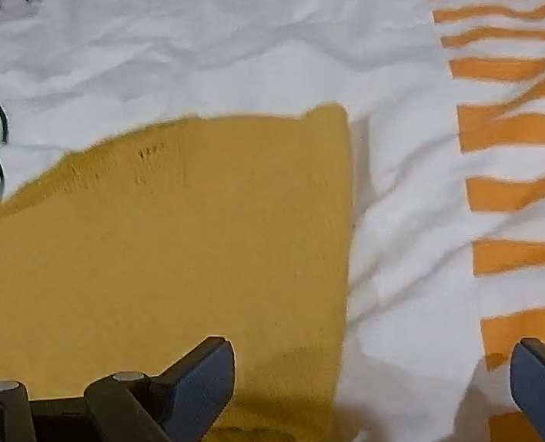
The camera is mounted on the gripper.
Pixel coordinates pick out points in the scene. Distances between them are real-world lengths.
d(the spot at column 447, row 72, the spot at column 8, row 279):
0.22 m
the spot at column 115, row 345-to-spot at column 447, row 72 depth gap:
0.06 m
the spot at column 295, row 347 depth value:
0.17 m
